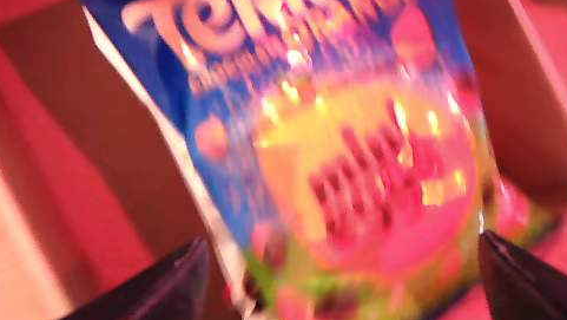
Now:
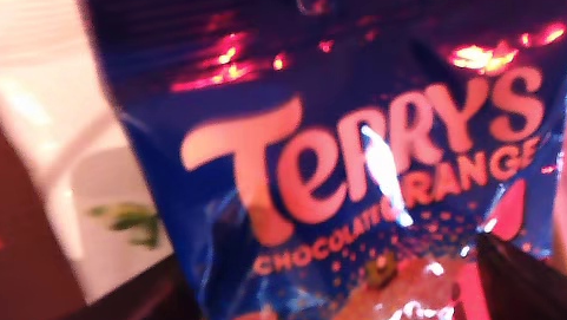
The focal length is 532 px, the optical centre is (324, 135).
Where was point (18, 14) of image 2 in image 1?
hidden
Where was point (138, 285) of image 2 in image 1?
on the gripper
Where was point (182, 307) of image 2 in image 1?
on the gripper
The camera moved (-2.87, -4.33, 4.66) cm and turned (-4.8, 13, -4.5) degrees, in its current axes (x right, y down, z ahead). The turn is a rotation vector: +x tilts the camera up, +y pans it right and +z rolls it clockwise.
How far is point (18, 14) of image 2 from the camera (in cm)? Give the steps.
In image 1: hidden, so can't triangulate
Depth by eye ≈ 15.3 cm
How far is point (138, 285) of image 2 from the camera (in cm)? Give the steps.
In image 1: it moves with the camera, so can't triangulate
Depth by eye ≈ 10.4 cm
